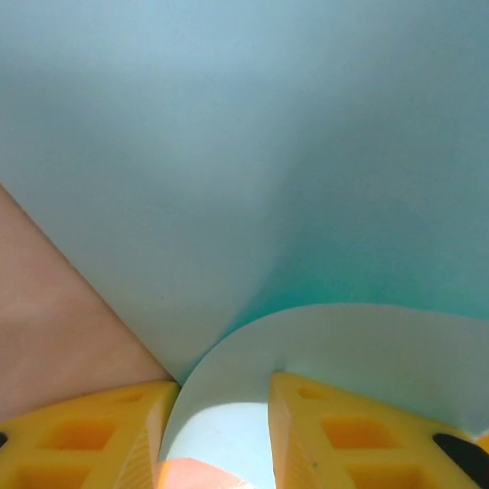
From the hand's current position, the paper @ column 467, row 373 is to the right.
